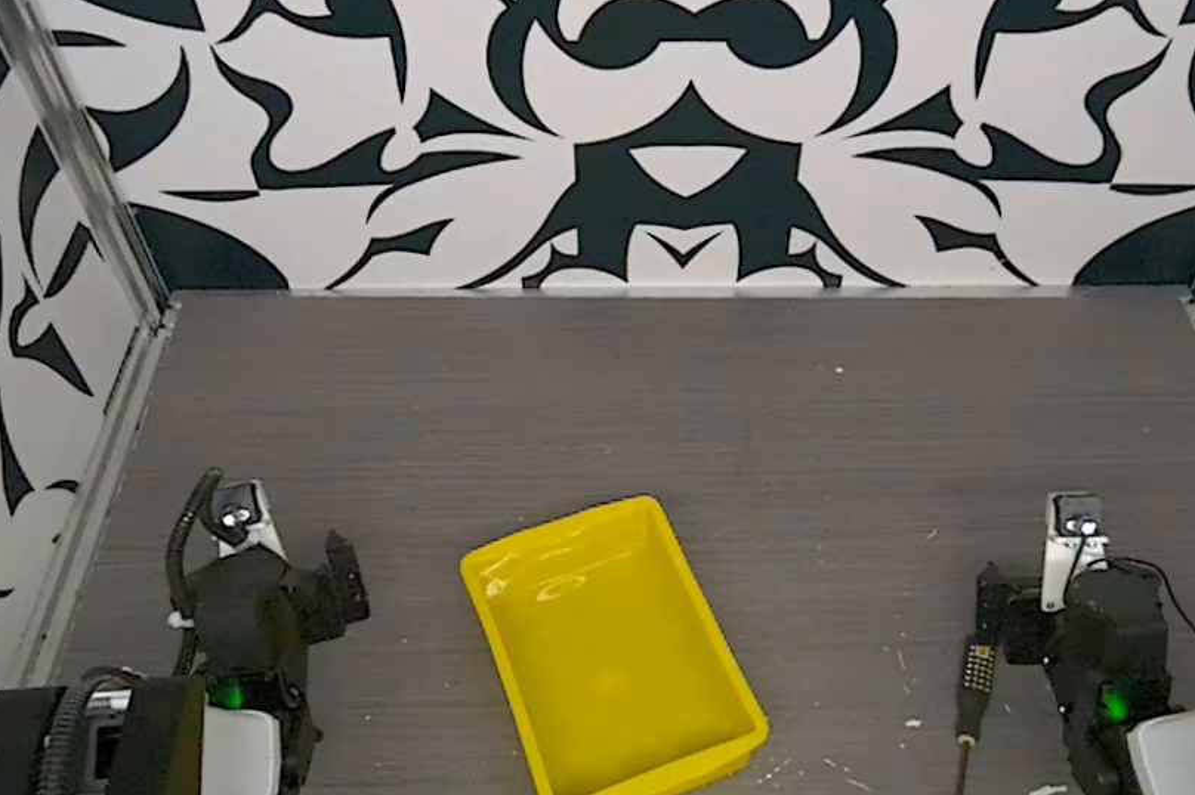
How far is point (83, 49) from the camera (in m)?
1.02
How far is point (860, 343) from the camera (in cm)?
126.8
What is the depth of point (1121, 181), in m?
1.17
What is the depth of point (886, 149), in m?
1.14
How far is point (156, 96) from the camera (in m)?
1.09
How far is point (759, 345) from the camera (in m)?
1.26
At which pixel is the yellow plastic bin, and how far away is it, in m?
(620, 684), 0.955 m
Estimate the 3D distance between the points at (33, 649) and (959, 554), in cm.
85.7
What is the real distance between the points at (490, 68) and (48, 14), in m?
0.40
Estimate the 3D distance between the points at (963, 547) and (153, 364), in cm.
86.9
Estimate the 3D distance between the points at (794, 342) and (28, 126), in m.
0.80
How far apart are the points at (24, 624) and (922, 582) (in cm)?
83.0
